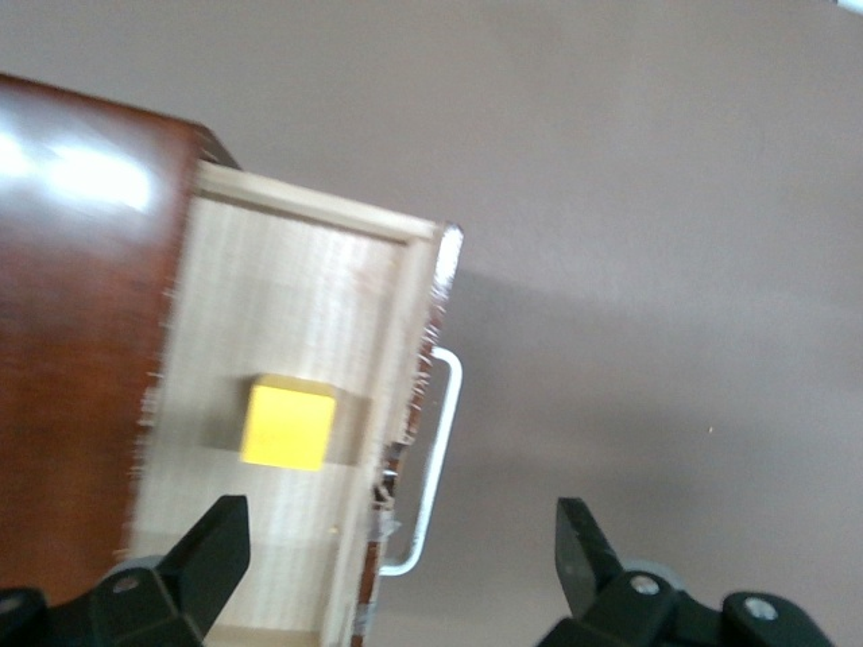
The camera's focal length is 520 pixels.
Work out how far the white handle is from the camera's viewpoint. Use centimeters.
52.0
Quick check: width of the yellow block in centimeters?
5.1
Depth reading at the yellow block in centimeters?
32.5
